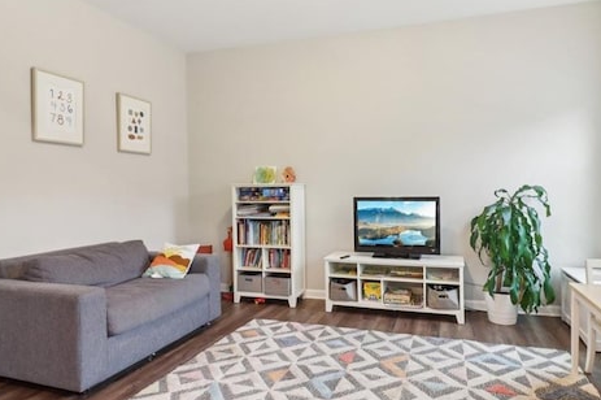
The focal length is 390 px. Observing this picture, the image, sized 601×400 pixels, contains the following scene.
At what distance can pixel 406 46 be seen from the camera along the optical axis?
4.01 metres

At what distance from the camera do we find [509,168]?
3.70m

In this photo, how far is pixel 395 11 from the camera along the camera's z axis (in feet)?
12.0

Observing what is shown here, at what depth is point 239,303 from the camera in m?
4.29

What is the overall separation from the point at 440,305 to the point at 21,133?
3.69 metres

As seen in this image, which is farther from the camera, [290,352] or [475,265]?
[475,265]

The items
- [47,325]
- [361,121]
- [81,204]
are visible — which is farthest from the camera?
[361,121]

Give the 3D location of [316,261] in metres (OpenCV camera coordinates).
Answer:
(0.18, 0.69, 4.41)

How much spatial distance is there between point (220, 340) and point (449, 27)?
3625 millimetres

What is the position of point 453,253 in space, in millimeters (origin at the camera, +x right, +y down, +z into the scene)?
(1540, 540, 3866)

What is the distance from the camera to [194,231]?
4.89m

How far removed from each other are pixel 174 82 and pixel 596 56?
4.36 metres

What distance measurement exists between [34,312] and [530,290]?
3632 mm

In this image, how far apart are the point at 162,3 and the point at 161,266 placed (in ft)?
7.63

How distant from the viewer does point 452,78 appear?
12.7 feet

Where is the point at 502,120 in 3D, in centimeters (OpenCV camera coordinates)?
(197, -77, 372)

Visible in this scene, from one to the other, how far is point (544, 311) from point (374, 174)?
2.09 meters

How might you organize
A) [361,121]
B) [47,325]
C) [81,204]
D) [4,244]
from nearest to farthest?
[47,325] → [4,244] → [81,204] → [361,121]

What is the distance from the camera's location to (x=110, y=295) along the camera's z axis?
282 centimetres

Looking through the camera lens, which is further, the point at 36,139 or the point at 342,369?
the point at 36,139

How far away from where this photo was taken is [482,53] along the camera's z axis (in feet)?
12.4

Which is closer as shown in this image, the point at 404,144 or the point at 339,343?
the point at 339,343

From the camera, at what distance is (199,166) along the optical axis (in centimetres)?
489
